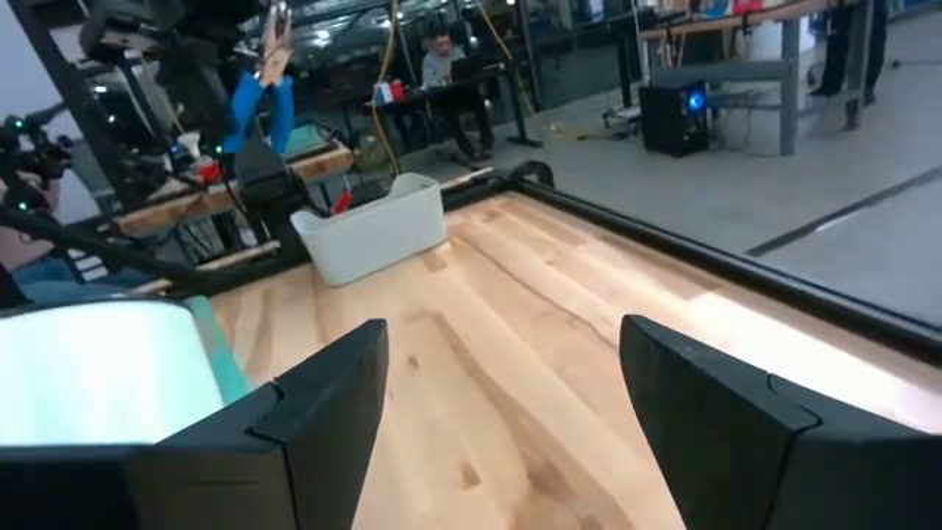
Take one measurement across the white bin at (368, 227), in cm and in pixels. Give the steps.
True size ≈ 18.0 cm
Opposite edges: (308, 252), (441, 205)
Size in pixels = √((441 − 308)² + (252 − 205)²) = 141 px
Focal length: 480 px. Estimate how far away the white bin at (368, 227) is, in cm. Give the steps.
Distance from the camera = focal length × true size ÷ size in pixels = 480 × 18.0 ÷ 141 = 61.3 cm
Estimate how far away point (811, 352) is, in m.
0.32
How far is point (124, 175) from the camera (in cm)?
162.7
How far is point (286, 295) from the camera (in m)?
0.64
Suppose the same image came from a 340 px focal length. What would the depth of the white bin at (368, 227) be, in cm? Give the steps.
Distance from the camera = focal length × true size ÷ size in pixels = 340 × 18.0 ÷ 141 = 43.4 cm
